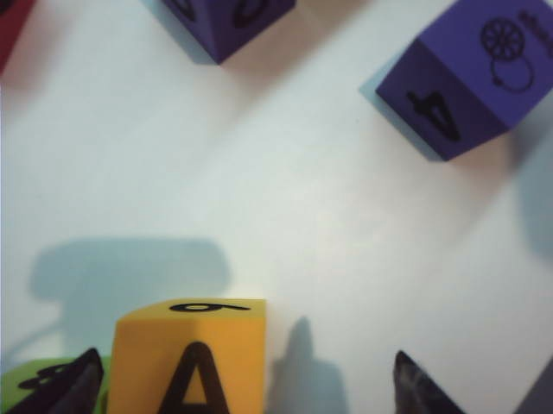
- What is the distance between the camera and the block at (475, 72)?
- approximately 14.7 centimetres
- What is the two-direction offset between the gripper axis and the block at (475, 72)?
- right by 8.0 centimetres, up by 5.2 centimetres
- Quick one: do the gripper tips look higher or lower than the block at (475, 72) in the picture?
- lower
